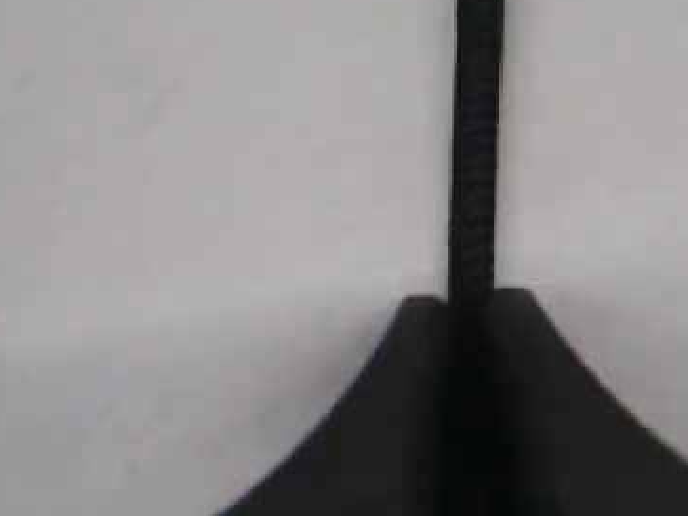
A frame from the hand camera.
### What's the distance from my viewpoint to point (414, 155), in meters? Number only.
0.129

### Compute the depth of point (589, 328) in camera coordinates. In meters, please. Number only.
0.123

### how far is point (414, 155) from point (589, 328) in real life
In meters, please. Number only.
0.033

